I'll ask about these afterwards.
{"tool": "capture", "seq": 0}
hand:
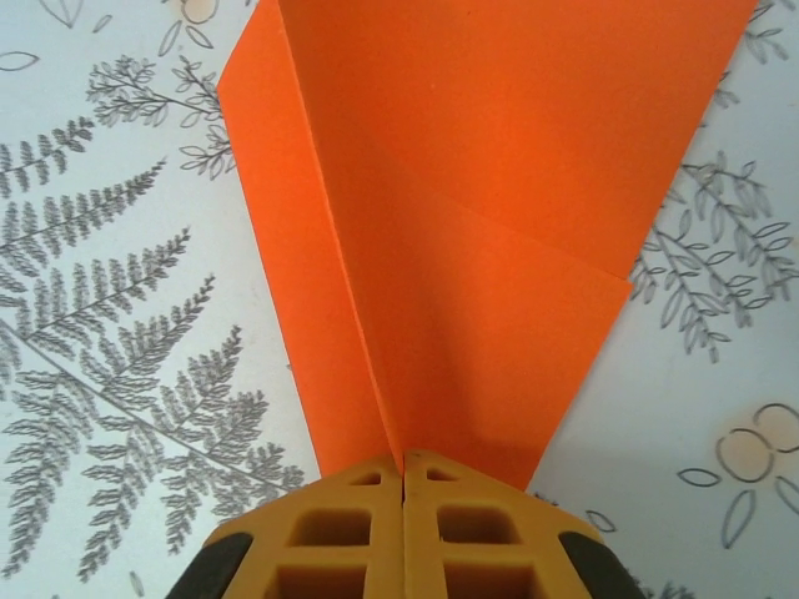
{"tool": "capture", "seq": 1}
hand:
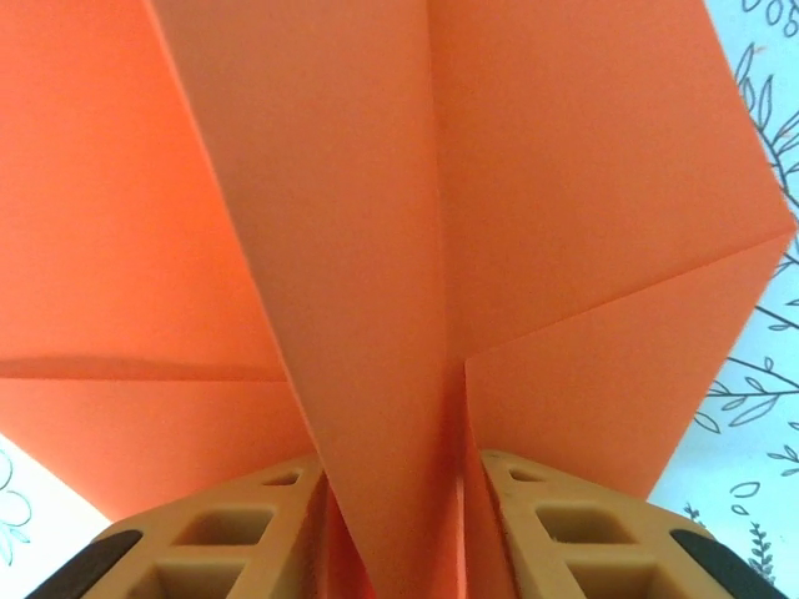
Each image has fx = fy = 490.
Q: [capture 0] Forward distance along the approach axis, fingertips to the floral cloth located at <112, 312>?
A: 1.1 inches more.
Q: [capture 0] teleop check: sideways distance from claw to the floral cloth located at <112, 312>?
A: It's 2.6 inches to the left.
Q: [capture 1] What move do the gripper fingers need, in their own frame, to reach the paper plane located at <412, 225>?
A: The fingertips need to go 0.0 inches to the right, 1.9 inches up and 0.2 inches forward.
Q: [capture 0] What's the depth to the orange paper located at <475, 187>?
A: About 3.9 inches.
